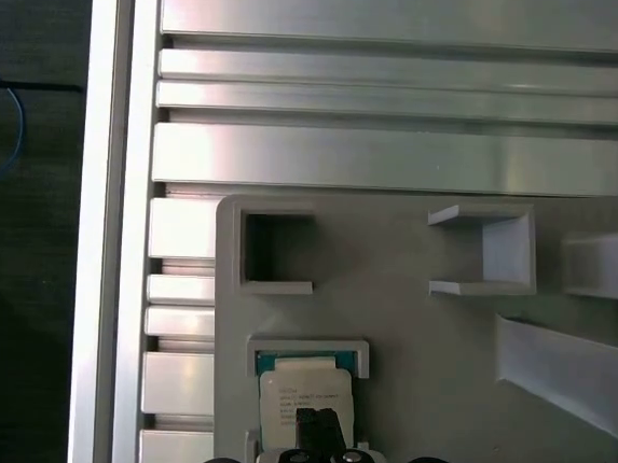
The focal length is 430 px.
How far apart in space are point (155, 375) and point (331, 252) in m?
0.110

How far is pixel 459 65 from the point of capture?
9.03 inches

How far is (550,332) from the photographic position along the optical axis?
0.566ft

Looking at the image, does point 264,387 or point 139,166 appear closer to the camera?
point 264,387

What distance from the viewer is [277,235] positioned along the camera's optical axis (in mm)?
214

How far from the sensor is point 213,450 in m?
0.210

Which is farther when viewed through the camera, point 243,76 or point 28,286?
point 28,286

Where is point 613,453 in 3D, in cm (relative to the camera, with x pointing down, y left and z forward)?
(11.2, -15.3, 21.2)

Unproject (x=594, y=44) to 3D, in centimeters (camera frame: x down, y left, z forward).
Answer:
(-10.0, -15.3, 23.2)

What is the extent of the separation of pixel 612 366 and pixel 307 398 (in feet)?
0.388

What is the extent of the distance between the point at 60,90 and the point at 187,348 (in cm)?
111.7

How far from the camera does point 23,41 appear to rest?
43.11 inches

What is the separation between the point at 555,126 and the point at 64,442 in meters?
1.224

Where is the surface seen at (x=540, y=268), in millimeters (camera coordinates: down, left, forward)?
(19, -118, 217)

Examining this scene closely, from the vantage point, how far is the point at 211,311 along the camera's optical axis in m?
0.217

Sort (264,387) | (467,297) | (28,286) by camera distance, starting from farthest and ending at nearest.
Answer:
(28,286) > (467,297) > (264,387)

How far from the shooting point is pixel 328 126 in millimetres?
227

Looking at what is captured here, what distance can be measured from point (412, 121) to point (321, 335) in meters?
0.121

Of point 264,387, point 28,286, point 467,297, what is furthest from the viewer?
point 28,286

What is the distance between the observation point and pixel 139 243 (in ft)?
0.718

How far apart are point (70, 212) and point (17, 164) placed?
188 millimetres

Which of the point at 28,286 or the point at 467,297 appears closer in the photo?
the point at 467,297

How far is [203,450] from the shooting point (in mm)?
210
